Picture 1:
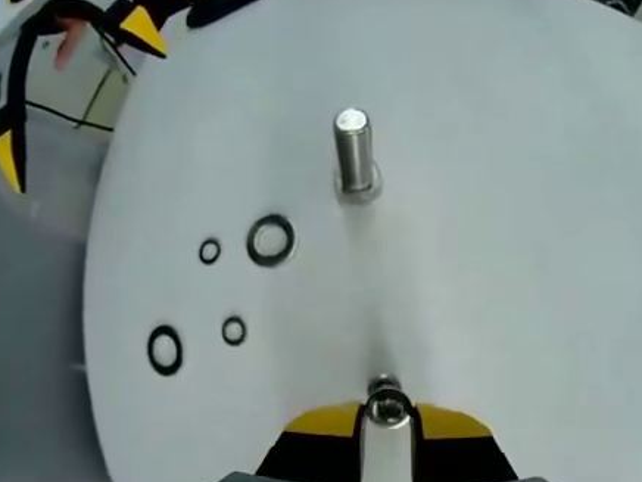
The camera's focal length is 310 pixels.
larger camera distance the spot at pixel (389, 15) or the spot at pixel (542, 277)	spot at pixel (389, 15)
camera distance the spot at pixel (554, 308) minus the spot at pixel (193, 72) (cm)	-13.1
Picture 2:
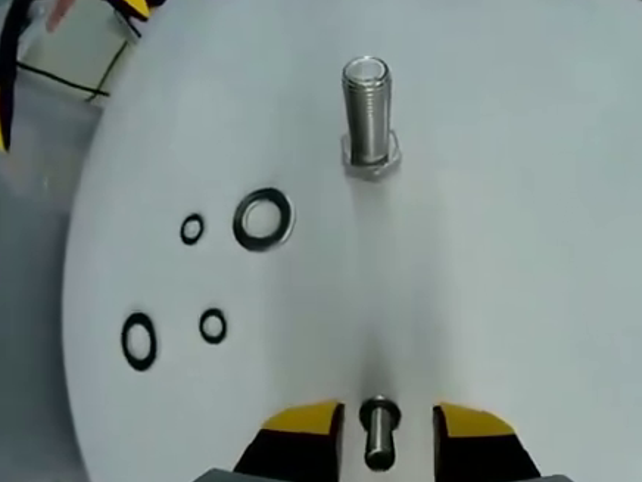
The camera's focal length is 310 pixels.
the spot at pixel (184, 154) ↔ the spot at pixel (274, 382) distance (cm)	15.8
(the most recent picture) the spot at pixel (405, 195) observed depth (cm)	16.2
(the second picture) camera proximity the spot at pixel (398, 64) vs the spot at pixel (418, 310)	spot at pixel (418, 310)
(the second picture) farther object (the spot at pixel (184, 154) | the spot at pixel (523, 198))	spot at pixel (184, 154)
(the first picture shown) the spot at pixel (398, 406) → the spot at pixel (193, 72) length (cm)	35.8
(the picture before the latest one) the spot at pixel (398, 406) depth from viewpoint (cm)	10.7
